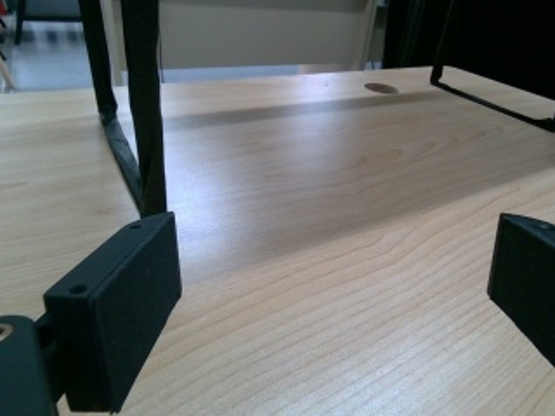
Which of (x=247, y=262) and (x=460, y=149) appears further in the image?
(x=460, y=149)

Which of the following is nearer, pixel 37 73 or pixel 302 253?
pixel 302 253

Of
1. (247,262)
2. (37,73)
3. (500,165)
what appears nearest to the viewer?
(247,262)

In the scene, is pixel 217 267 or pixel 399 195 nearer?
pixel 217 267

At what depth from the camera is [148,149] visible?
20.4cm

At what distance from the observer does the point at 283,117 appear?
43.4 centimetres

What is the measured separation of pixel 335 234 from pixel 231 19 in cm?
144.9

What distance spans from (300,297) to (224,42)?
1504 mm

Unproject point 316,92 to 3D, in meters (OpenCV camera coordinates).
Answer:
(0.055, -0.161, 0.525)

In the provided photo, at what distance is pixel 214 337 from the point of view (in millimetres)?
178

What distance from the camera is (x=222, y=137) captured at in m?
0.372

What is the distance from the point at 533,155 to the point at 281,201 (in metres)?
0.301

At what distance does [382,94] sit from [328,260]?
1.299ft

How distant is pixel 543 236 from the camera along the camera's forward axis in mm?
78

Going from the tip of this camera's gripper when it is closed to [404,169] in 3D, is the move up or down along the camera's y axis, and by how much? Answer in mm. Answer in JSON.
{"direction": "up", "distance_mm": 44}

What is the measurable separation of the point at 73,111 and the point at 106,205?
0.631 feet

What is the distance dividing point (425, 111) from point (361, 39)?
134.4cm

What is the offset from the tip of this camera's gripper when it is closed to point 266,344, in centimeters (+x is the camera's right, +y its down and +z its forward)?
(-2.1, 5.6, 6.3)

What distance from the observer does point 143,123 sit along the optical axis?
0.644 ft

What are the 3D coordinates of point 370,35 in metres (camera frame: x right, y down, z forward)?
(0.411, -0.762, 1.639)

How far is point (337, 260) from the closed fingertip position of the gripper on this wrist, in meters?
0.120

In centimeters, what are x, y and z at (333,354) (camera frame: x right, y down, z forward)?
(2.6, 6.8, 17.3)

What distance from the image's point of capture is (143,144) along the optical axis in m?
0.203

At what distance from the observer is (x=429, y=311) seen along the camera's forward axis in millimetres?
198

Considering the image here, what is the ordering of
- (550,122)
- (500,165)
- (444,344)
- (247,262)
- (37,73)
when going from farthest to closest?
(37,73) → (550,122) → (500,165) → (247,262) → (444,344)

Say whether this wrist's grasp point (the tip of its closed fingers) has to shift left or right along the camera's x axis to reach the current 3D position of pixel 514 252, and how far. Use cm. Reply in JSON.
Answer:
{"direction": "right", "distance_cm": 4.0}

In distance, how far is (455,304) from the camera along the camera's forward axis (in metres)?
0.203
